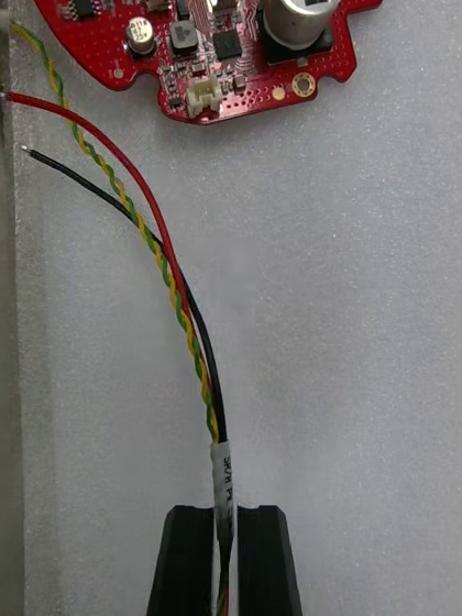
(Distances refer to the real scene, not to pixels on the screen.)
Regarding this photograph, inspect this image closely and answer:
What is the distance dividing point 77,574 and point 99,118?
0.132 metres

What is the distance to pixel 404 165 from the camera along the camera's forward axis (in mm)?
115

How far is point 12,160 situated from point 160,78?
0.046m

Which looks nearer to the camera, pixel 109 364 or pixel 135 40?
pixel 135 40

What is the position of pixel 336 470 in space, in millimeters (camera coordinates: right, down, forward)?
(30, 46, 123)

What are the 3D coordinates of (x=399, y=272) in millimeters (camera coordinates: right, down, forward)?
(46, -10, 118)

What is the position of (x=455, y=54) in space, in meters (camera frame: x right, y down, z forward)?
(0.058, -0.066, 0.112)

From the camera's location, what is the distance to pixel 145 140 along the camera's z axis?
0.116m

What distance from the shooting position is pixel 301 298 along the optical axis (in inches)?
4.69

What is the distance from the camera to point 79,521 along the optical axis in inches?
5.01

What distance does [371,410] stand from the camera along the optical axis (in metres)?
0.122

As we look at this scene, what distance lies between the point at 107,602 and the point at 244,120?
145 millimetres

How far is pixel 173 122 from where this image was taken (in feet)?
0.378

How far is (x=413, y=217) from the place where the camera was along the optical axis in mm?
116

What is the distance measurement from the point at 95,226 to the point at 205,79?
4.7 centimetres

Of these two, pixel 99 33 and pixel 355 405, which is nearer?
pixel 99 33

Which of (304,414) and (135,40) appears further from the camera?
(304,414)

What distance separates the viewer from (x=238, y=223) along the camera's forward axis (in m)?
0.118

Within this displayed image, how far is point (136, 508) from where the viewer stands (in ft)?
0.415

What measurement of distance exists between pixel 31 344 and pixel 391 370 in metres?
0.101

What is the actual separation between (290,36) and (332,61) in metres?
0.014
